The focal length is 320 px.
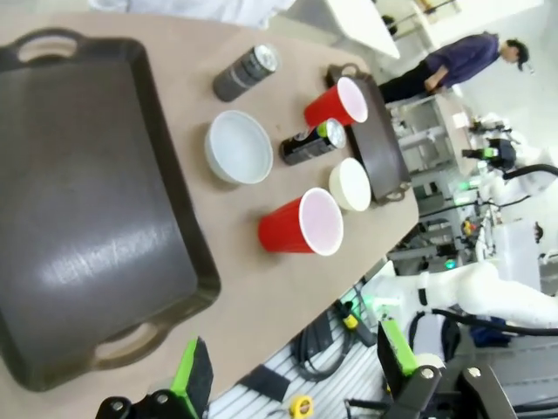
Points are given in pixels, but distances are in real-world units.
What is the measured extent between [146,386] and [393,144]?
3.045 feet

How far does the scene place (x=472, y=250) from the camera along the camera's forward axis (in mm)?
2093

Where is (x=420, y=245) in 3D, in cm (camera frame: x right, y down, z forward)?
(126.3, 27.8, 261.7)

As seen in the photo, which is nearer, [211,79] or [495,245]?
[211,79]

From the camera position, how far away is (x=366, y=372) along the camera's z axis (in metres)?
0.895

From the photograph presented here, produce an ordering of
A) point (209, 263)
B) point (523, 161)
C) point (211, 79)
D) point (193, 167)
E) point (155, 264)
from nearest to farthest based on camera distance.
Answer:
1. point (155, 264)
2. point (209, 263)
3. point (193, 167)
4. point (211, 79)
5. point (523, 161)

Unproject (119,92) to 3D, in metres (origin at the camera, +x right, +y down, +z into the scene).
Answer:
(-0.215, -0.165, 0.368)

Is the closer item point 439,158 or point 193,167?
point 193,167

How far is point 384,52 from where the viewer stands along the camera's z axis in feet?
3.895

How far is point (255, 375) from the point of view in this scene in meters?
0.587

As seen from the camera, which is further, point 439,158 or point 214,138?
point 439,158

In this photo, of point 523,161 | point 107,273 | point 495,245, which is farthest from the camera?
point 495,245

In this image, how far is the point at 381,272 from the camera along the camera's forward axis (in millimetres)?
1017

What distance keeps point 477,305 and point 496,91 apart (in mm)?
3022

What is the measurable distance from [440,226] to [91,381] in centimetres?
281.2

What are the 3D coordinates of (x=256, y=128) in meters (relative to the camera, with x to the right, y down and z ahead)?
(-0.034, -0.133, 0.481)

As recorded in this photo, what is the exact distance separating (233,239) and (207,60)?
30.8 cm

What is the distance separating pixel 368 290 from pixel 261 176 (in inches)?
25.16

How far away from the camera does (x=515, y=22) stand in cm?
214.2

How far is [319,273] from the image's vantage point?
23.03 inches

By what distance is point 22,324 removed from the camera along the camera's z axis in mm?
239

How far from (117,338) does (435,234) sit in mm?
2766

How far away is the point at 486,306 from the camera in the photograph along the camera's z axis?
71.2 centimetres
